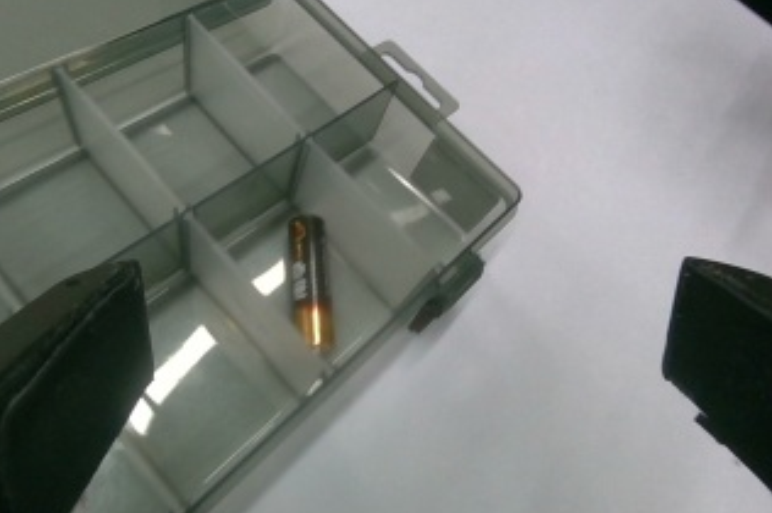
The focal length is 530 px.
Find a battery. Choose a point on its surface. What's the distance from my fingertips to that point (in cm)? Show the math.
Where the fingertips would meet: pixel (399, 277), depth: about 11.4 cm
Battery: pixel (309, 274), depth: about 18.6 cm
Ahead = object depth - fingertip depth = 18.6 - 11.4 = 7.2 cm
Right of the fingertips: about -2.6 cm
Down from the fingertips: about 0.4 cm
Distance = sqrt(ahead^2 + right^2 + down^2) = sqrt(7.2^2 + (-2.6)^2 + 0.4^2) = 7.7 cm
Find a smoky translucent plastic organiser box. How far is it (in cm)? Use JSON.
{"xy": [230, 123], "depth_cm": 20.8}
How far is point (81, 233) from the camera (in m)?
0.183
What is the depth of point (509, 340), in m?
0.211
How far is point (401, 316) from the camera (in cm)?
16.2
